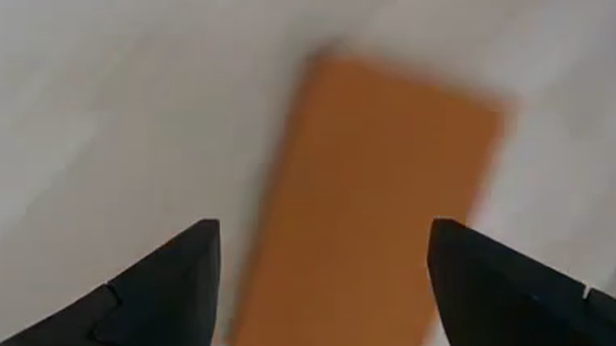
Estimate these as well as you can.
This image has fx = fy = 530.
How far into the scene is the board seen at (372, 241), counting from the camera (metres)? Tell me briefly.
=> Depth: 0.266 m.
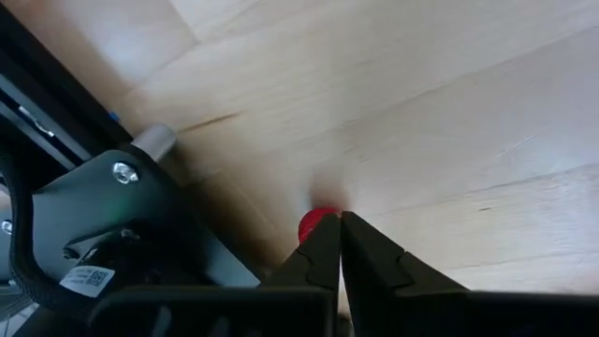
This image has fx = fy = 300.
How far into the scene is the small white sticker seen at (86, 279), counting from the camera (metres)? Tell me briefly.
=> Depth: 0.122 m.
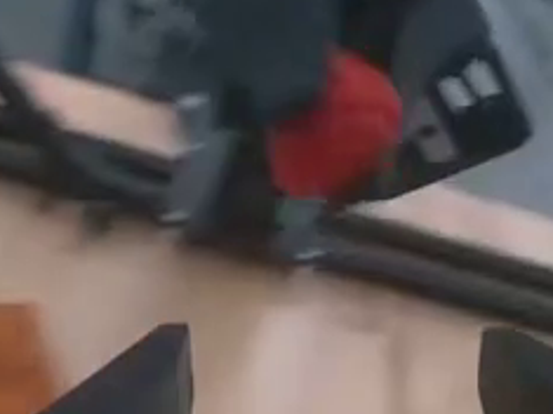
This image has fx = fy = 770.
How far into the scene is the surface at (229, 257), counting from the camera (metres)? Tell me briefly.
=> Depth: 0.596 m.
